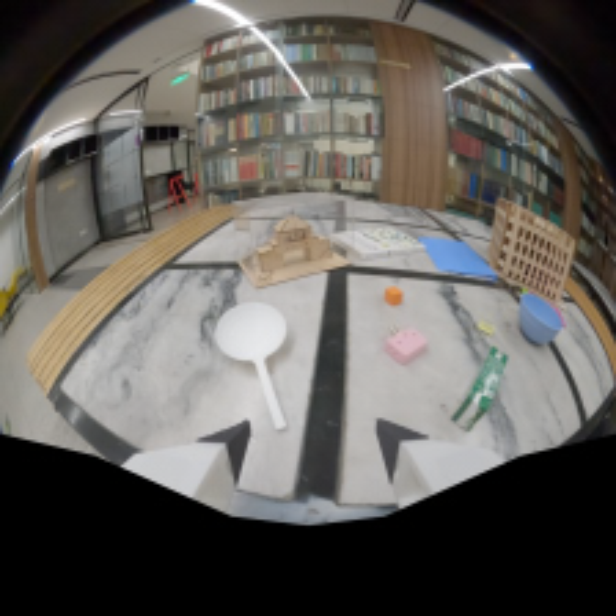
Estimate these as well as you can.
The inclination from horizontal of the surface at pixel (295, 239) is 90°.
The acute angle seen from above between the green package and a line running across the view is 38°.
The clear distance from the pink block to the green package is 10.9 cm.
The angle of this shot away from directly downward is 56°.
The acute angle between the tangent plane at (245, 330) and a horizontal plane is 18°.
